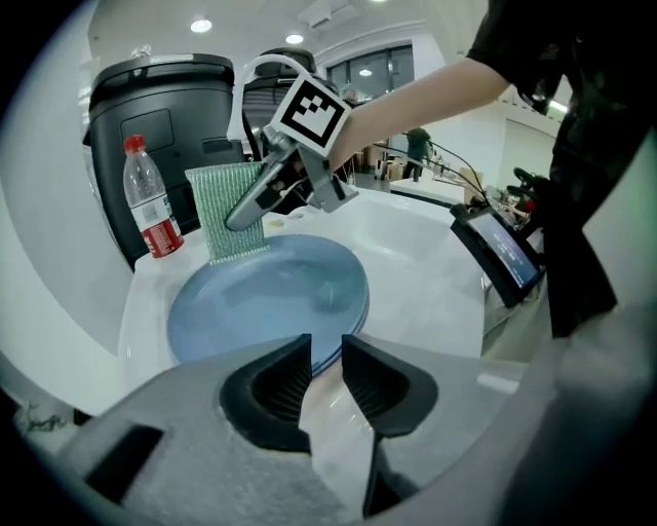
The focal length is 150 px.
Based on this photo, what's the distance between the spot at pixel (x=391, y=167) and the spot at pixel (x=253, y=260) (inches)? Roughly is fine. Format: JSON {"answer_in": 184}
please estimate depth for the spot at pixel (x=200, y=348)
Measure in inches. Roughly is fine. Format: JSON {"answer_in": 5}
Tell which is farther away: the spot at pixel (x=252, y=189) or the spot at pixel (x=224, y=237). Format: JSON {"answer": "spot at pixel (x=224, y=237)"}
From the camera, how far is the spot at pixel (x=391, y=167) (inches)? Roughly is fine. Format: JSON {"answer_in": 147}
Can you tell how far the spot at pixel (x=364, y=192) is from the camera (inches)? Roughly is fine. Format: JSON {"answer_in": 21}
